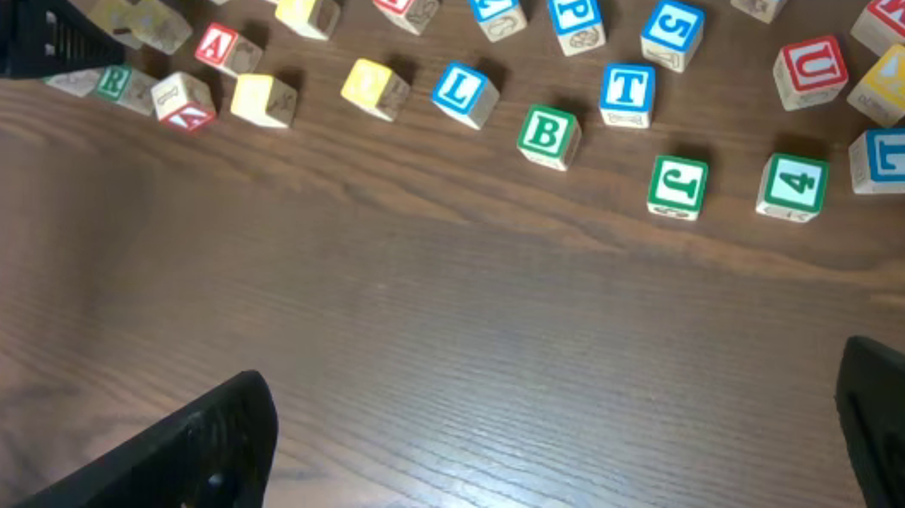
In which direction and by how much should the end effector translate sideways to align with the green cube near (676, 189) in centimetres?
right: 7.9
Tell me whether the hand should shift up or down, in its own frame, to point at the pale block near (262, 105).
down
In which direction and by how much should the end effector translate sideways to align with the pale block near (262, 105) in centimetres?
left: 20.0
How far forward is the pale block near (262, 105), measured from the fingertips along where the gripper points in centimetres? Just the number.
31.6
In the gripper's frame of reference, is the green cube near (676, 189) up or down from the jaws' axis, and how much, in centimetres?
down: 5.7
